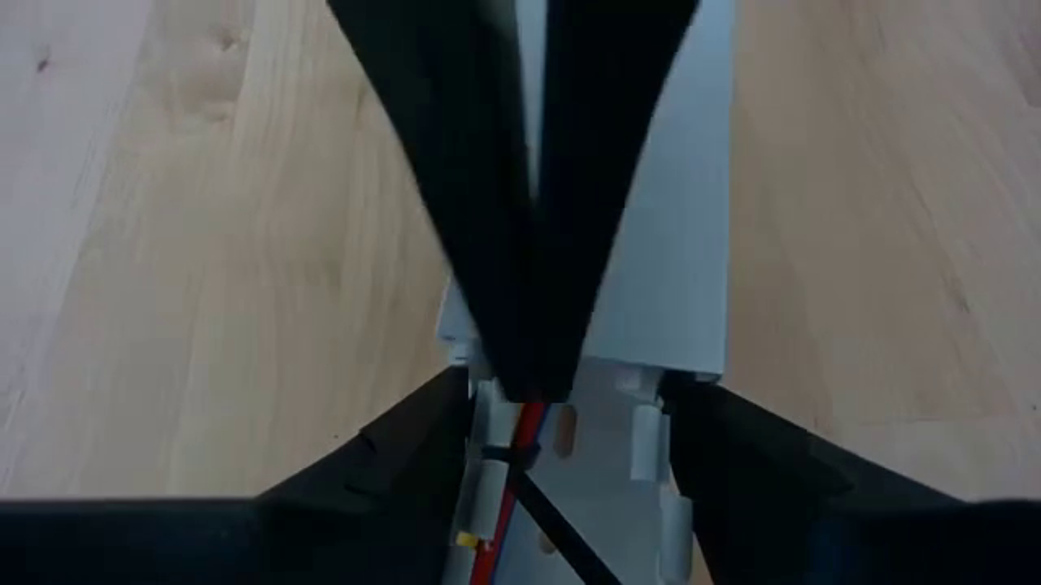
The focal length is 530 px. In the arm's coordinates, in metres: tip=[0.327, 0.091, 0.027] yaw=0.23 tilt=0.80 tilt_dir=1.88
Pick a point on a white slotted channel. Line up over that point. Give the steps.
White slotted channel: at (568, 463)
Where the gripper would land: (573, 389)
Offset right in the picture ≈ -0.002 m
Offset up in the picture ≈ -0.012 m
Picture right, in the arm's axes = (cos(yaw), sin(yaw)) = (cos(0.23), sin(0.23)) = (0.974, 0.228)
Picture up, in the arm's axes = (-sin(yaw), cos(yaw)) = (-0.228, 0.974)
Move = offset right * picture right + offset up * picture up = -0.002 * (0.974, 0.228) + (-0.012) * (-0.228, 0.974) = (0.001, -0.012) m
Target = tip + move = (0.327, 0.091) + (0.001, -0.012) = (0.328, 0.079) m
Distance to move = sqrt(0.001^2 + (-0.012)^2) = 0.012 m
Already lined up (within 0.02 m)? 0.012 < 0.02, so yes
